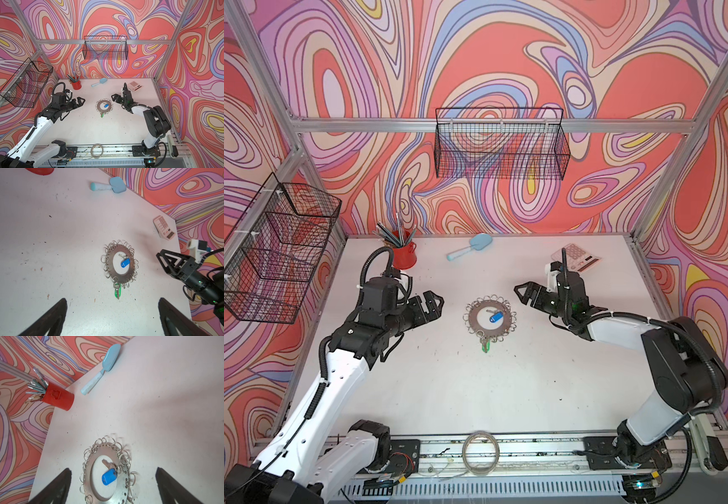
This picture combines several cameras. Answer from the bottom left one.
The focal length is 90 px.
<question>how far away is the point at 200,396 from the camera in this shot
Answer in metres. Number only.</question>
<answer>0.142</answer>
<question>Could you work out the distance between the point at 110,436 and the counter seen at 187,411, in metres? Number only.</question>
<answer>0.163</answer>
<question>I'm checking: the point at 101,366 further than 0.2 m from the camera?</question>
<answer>yep</answer>
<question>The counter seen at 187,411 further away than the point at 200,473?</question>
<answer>yep</answer>
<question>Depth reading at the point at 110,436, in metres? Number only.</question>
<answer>0.242</answer>
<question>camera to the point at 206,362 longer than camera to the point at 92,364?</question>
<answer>nope</answer>
